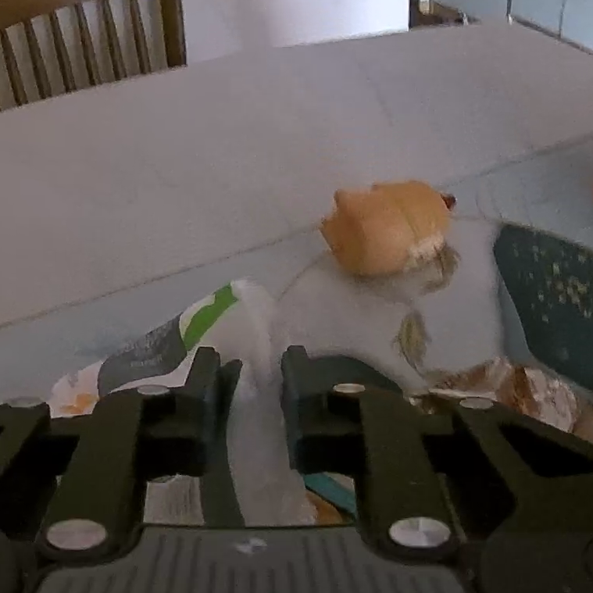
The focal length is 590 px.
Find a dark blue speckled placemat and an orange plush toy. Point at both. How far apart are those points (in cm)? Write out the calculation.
Dark blue speckled placemat: at (591, 320), depth ~ 28.1 cm
Orange plush toy: at (387, 228), depth ~ 29.7 cm
Difference in the image plane ~ 12.9 cm
Depth difference = 29.7 - 28.1 = 1.6 cm
Total distance = sqrt(difference in the image plane**2 + depth difference**2) = sqrt(12.9**2 + 1.6**2) = 13.0 cm
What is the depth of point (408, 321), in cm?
29.6
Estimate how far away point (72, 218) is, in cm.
39.1
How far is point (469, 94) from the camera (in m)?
0.508
